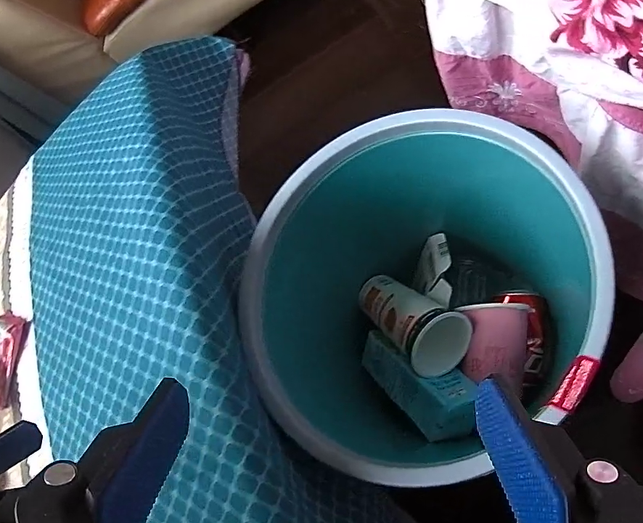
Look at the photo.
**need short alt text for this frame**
Looking down into a bin of discarded cups and packaging

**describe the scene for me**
A round bin with a teal interior sits on a dark floor, holding a pink cup, a printed paper cup, a red can, a teal box and some clear plastic. Teal patterned fabric is draped on the left, and pink and white floral fabric hangs at the upper right. Dark gripper fingers with blue pads show at the bottom corners.

**I need to know which is nearer the camera, the point seen at (417, 319) or the spot at pixel (7, 77).**
The point seen at (417, 319).

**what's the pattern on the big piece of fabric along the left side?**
a repeating diamond-like grid

**How far from the camera would you say the round teal bin seen at (591, 250) is?**
21.2cm.

**Checking: how far is the teal carton seen at (414, 391) from the pink cup seen at (497, 348)?**
7.8cm.

